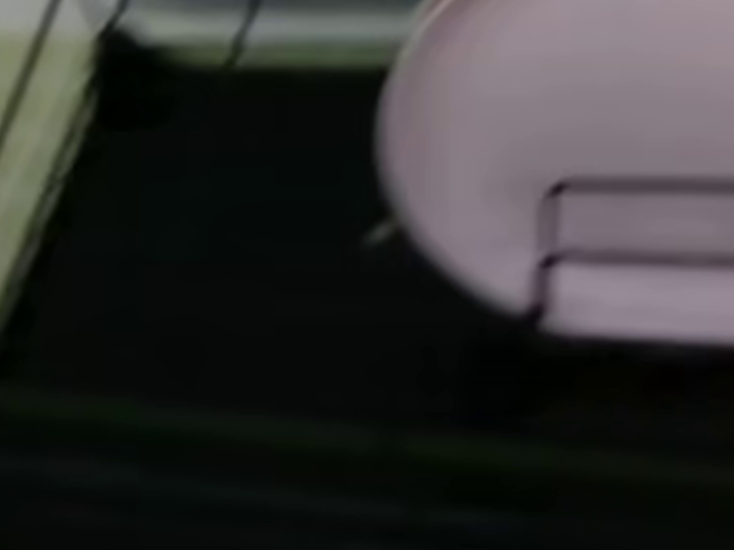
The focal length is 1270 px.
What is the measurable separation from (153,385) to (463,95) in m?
0.17

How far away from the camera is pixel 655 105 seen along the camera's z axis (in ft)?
1.32

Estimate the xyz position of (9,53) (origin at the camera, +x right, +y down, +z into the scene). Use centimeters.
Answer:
(-18.0, -11.2, 64.5)

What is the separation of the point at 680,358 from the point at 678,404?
1.7cm

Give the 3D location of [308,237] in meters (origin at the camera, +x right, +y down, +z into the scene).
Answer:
(-0.024, -0.016, 0.532)

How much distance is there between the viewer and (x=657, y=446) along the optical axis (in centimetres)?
45.1

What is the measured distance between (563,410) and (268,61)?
0.766ft

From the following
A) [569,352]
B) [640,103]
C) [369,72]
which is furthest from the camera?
[369,72]

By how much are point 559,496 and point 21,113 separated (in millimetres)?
332

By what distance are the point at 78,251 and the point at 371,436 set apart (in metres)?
0.25

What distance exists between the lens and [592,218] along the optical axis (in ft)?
1.43

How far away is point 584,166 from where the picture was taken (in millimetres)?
424

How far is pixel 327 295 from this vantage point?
51.1 centimetres

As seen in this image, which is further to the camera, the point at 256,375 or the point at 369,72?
the point at 369,72

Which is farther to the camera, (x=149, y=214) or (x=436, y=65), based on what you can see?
(x=149, y=214)

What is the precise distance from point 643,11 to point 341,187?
7.50 inches

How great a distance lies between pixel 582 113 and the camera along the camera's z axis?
0.41 metres

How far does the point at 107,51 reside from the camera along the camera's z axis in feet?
1.99

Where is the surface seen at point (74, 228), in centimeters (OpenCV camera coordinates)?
(-12.8, -2.1, 55.2)

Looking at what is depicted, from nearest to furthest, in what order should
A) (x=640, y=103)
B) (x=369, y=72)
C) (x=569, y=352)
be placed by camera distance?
(x=640, y=103), (x=569, y=352), (x=369, y=72)

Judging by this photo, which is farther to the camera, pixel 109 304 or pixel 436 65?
pixel 109 304

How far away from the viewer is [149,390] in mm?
493

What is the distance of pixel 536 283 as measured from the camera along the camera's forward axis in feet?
1.49
